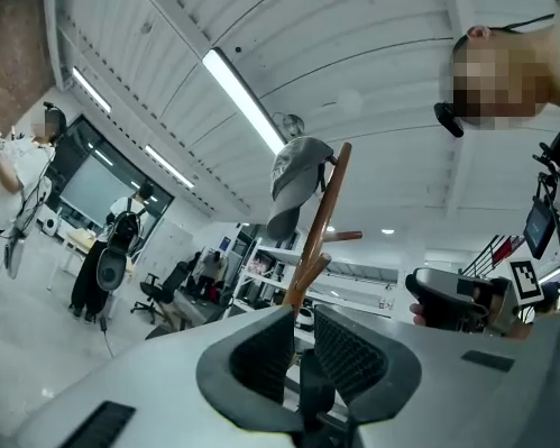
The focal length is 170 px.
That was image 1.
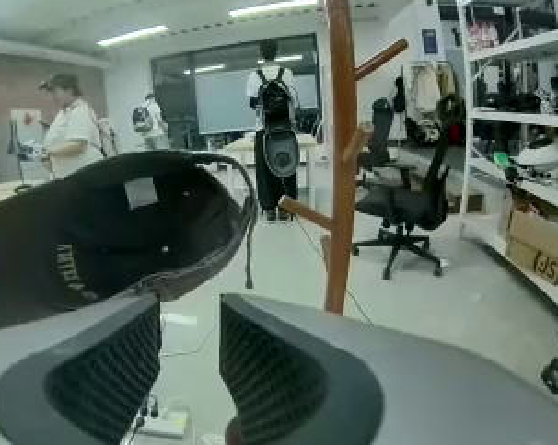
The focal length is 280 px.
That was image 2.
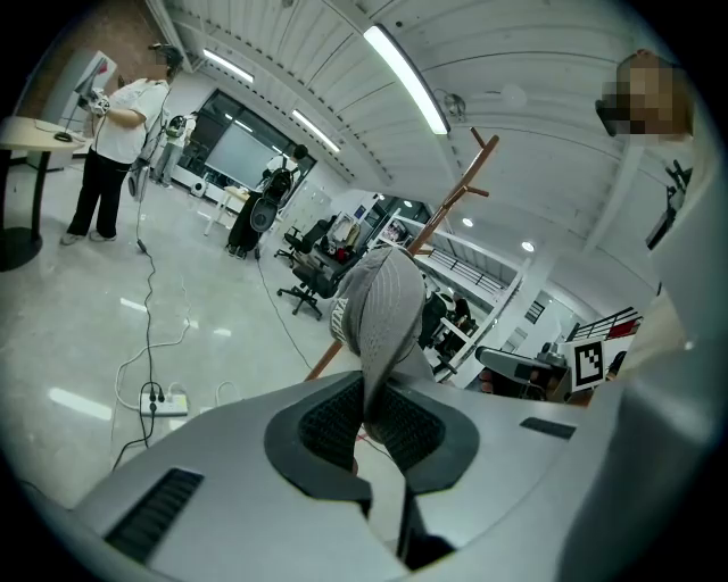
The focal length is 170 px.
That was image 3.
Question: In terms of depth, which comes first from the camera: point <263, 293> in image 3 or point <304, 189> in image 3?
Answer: point <263, 293> in image 3

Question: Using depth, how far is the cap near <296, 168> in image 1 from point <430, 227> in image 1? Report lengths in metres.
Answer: 2.45 m

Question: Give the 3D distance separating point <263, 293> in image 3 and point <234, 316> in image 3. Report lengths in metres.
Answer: 0.62 m

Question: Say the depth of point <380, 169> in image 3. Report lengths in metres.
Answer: 3.38 m

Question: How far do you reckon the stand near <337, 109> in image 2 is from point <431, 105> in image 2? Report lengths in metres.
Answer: 5.28 m

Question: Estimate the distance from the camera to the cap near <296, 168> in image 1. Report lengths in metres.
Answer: 0.32 m

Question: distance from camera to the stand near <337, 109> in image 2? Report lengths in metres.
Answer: 0.37 m

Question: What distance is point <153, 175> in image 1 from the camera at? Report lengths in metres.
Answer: 4.02 m

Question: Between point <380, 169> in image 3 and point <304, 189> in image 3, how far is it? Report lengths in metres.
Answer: 2.07 m

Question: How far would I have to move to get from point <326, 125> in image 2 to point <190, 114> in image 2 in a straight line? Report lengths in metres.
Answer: 2.56 m

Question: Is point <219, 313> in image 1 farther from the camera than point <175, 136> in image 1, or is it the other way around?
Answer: point <175, 136> in image 1

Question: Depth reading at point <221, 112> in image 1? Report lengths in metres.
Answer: 1.89 m

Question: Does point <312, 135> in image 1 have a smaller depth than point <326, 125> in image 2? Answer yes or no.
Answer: yes

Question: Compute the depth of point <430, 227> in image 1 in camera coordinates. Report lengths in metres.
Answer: 1.76 m

